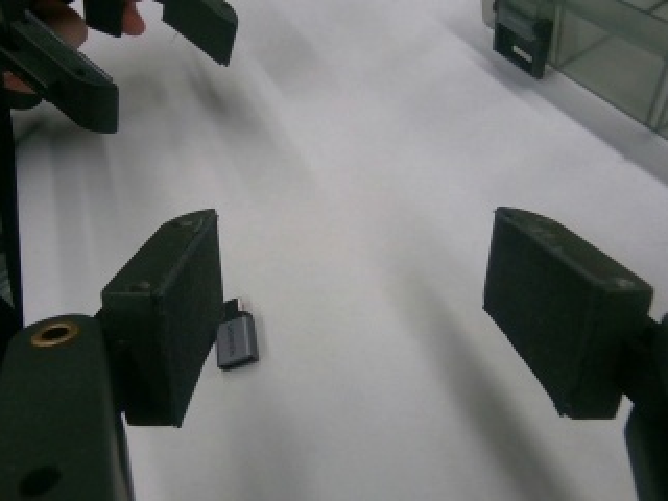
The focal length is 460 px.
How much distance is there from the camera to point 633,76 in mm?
153

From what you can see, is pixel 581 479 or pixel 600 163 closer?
pixel 581 479

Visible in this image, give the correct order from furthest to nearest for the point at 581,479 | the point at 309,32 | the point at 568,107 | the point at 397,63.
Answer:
the point at 309,32 > the point at 397,63 > the point at 568,107 > the point at 581,479

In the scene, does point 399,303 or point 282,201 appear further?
point 282,201

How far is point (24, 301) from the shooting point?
0.221 metres

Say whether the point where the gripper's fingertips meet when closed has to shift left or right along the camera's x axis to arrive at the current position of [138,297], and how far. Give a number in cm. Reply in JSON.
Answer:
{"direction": "left", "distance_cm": 3.0}

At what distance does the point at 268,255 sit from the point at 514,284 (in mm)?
120

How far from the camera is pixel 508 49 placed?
0.634 feet

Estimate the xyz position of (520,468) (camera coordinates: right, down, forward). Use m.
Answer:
(0.051, 0.060, 0.125)

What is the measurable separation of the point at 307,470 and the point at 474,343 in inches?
2.60

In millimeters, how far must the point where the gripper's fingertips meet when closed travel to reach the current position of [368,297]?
53

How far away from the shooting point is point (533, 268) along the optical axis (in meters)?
0.078

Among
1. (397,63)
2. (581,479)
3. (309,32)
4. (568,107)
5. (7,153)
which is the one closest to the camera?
(581,479)

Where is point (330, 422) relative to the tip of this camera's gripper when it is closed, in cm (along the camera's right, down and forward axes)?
(-0.7, 4.9, 3.4)

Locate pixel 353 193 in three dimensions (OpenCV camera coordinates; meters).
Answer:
(0.008, -0.024, 0.190)

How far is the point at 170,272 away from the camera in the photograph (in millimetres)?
61

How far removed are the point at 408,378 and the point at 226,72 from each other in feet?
0.684

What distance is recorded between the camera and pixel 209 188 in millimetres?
220

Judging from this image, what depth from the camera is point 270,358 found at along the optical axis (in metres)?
0.165

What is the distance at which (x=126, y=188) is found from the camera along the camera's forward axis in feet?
0.788

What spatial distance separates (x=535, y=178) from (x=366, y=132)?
7.5 cm

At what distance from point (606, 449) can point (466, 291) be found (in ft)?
0.191

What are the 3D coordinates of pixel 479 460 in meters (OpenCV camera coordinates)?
(0.041, 0.059, 0.128)

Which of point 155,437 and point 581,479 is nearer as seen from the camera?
point 581,479

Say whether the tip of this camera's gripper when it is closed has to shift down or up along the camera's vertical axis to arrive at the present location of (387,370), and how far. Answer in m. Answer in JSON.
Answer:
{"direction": "down", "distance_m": 0.033}

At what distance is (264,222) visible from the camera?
0.198 m

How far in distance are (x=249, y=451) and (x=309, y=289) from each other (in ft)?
0.199
